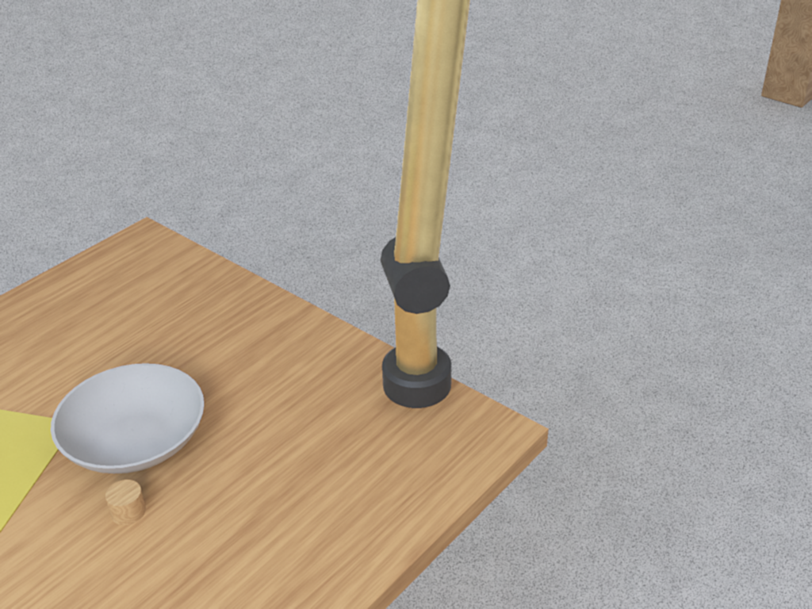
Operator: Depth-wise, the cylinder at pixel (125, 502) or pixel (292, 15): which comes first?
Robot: When the cylinder at pixel (125, 502) and pixel (292, 15) are compared by distance to the camera, the closer is the cylinder at pixel (125, 502).
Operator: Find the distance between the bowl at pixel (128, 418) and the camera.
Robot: From where the picture was taken, the bowl at pixel (128, 418) is about 0.98 m away.
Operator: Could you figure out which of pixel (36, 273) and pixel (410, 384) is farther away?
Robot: Seen from the camera, of pixel (36, 273) and pixel (410, 384) the further one is pixel (36, 273).
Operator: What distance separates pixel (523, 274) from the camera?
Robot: Seen from the camera, pixel (523, 274) lies at a depth of 2.29 m.
